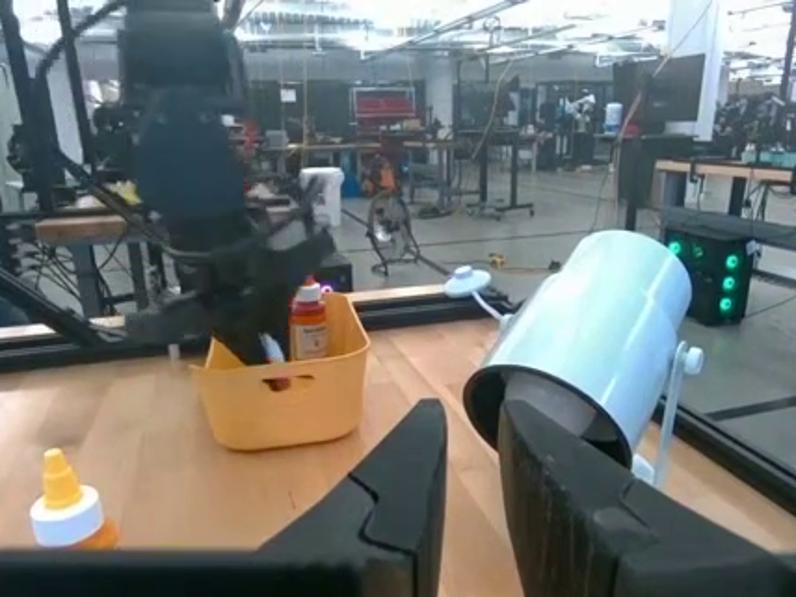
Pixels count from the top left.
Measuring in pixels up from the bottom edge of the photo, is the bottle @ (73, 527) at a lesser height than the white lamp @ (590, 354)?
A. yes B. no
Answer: A
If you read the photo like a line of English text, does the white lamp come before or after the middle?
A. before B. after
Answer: B
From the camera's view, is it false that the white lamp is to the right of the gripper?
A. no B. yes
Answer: A
